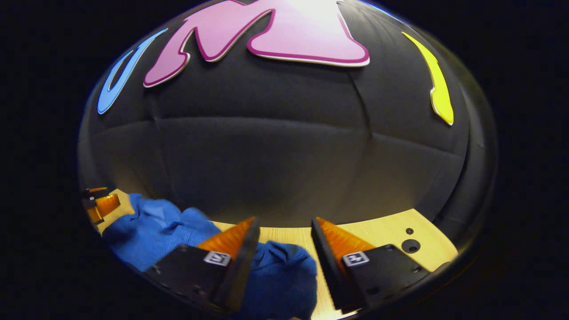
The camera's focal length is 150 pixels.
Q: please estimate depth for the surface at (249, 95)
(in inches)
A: 5.8 in
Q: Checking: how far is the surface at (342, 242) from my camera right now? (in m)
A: 0.090 m
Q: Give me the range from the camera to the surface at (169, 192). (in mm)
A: 206 mm
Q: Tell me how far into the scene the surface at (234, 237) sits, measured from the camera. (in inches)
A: 3.9 in
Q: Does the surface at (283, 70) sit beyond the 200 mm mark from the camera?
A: no
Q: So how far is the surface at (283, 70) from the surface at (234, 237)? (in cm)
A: 20.1 cm
